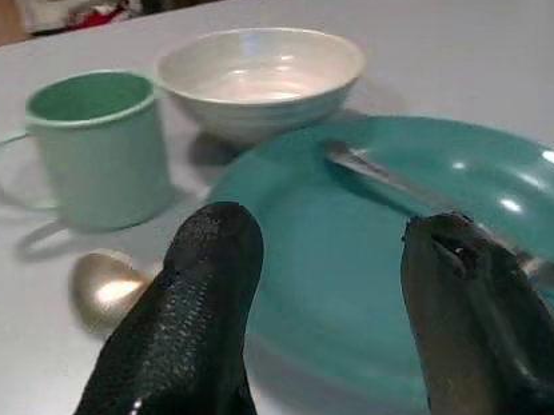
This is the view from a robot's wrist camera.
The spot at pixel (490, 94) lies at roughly 48 cm from the camera.
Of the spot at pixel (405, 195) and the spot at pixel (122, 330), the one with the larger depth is the spot at pixel (405, 195).
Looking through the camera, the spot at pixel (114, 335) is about 7 cm away.
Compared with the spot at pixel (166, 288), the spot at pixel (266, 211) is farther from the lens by 24 cm.
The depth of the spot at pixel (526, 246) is 29 cm.
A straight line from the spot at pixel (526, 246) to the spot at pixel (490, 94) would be 23 cm long.
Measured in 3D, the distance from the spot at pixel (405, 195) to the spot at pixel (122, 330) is 29 cm.
